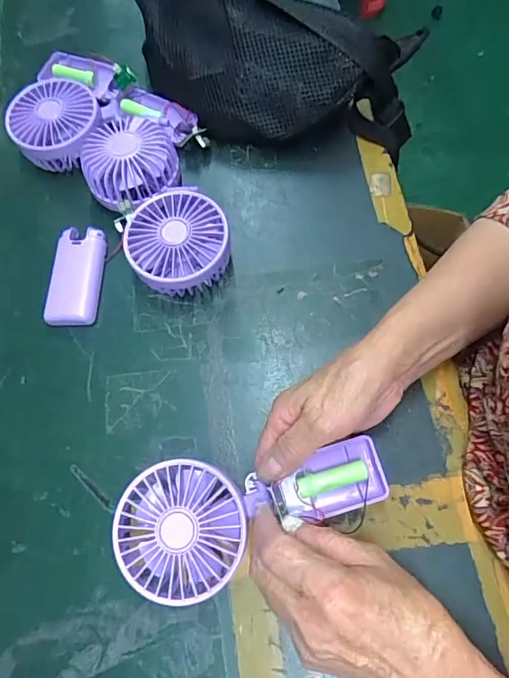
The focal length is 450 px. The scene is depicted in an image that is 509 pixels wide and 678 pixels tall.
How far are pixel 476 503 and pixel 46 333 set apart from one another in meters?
0.369

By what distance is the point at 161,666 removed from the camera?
303mm

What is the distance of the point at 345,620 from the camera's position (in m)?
0.223

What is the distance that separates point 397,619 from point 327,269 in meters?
0.268

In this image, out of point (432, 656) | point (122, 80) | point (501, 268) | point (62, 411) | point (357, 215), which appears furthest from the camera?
point (122, 80)

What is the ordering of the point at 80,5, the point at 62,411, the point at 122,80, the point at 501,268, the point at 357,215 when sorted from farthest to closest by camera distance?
the point at 80,5
the point at 122,80
the point at 357,215
the point at 62,411
the point at 501,268

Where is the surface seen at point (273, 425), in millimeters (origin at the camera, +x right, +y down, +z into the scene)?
(13, 60, 312)

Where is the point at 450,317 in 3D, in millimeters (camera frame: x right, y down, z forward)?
(136, -15, 313)

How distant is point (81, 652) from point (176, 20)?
57.7 centimetres

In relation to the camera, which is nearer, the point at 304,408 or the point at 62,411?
the point at 304,408

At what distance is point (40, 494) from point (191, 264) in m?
0.215

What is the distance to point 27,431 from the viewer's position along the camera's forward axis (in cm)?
36.4

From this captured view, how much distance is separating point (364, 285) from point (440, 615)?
0.810 feet

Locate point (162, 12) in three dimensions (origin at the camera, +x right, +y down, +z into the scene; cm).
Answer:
(-9.7, -34.3, 47.6)

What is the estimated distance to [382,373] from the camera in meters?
0.290

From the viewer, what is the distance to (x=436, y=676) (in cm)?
22.4

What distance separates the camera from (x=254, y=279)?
404 mm

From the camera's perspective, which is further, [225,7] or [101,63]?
[101,63]

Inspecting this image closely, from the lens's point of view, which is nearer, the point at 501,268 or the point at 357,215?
the point at 501,268

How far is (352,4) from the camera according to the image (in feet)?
5.181

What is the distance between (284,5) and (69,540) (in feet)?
1.581

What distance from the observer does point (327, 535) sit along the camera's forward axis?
0.902ft

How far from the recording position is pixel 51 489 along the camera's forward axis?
0.349 meters
